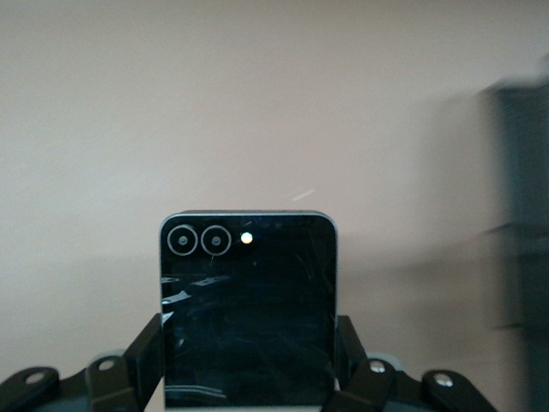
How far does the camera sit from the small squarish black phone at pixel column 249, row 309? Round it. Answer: 14 centimeters
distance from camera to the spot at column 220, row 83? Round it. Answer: 29 centimeters
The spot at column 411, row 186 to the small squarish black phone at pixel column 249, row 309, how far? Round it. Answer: 22 centimeters
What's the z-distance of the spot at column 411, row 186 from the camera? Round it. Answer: 30 centimeters
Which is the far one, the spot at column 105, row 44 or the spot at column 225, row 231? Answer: the spot at column 105, row 44
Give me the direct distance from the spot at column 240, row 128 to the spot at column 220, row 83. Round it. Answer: 4 centimeters
